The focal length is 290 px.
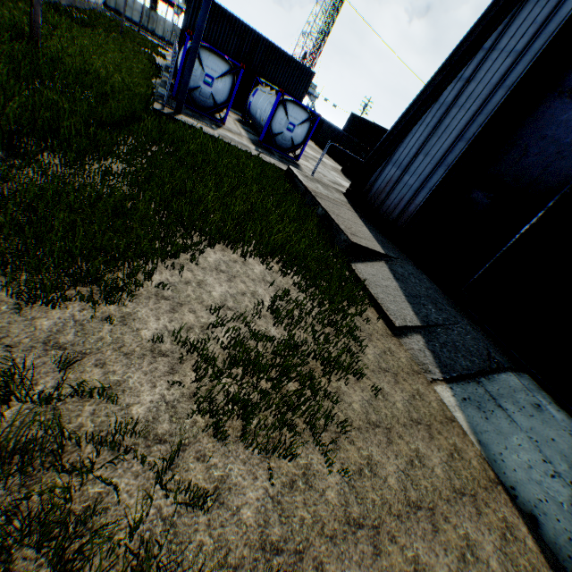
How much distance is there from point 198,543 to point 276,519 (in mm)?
732

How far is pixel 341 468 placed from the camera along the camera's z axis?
3.40 metres

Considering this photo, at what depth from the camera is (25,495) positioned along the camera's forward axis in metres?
1.94

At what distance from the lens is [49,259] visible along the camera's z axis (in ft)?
11.8

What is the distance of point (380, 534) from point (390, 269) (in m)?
7.06

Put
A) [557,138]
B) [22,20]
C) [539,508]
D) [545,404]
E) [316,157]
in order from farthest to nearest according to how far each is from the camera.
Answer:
[316,157] > [22,20] > [557,138] > [545,404] > [539,508]

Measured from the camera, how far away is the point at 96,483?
2.28 meters

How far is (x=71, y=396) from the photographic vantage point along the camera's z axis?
2.58 meters

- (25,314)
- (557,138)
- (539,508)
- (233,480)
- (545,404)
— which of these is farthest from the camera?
(557,138)

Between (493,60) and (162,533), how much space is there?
14369mm

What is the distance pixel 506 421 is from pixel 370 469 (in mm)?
3692

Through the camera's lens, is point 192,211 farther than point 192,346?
Yes

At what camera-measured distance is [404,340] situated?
6.68 metres

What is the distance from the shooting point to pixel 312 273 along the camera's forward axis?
6.42 m

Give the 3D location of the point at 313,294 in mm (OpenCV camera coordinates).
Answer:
(577, 180, 6059)

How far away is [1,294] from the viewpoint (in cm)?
307

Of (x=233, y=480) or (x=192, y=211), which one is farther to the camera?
(x=192, y=211)

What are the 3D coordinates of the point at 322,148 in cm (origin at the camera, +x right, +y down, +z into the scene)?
(469, -1778, 3706)

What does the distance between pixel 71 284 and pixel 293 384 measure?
10.2 ft

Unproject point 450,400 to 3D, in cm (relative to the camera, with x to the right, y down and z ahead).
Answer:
(321, 225, 560)

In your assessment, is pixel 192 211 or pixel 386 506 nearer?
pixel 386 506

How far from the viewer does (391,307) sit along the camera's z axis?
7285mm

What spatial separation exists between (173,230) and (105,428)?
3.63 m
